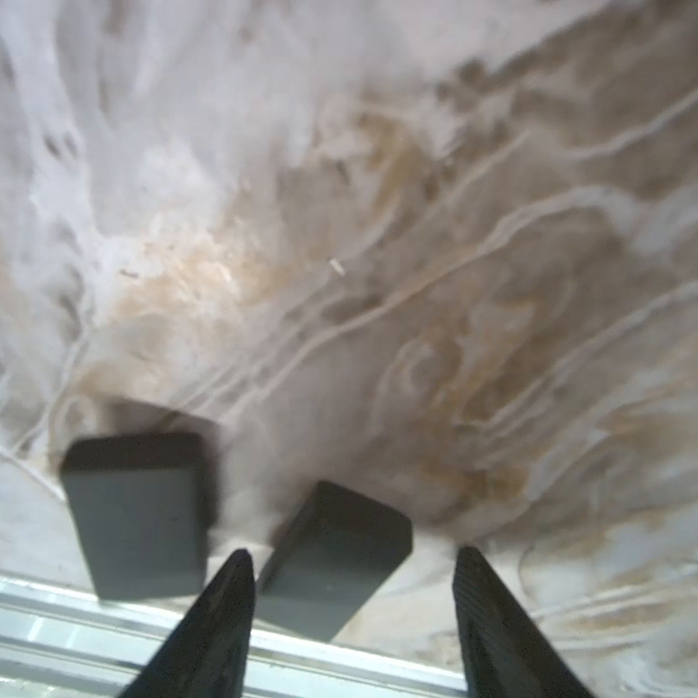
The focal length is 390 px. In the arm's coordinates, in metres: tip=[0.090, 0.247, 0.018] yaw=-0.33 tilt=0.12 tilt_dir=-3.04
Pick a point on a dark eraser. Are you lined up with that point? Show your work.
Dark eraser: pixel (331, 562)
Spot straight below the gripper: (358, 570)
Error right in the picture: about -0.005 m
Error up in the picture: about 0.007 m
Picture right, in the arm's axes = (cos(yaw), sin(yaw)) = (cos(-0.33), sin(-0.33)) = (0.946, -0.324)
Picture up, in the arm's axes = (-sin(yaw), cos(yaw)) = (0.324, 0.946)
Move = error right * picture right + error up * picture up = -0.005 * (0.946, -0.324) + 0.007 * (0.324, 0.946) = (-0.002, 0.008) m
Target = tip + move = (0.090, 0.247) + (-0.002, 0.008) = (0.088, 0.255) m
Length of the move = sqrt((-0.002)^2 + 0.008^2) = 0.008 m
Lined up (within 0.02 m)? 0.008 < 0.02, so yes
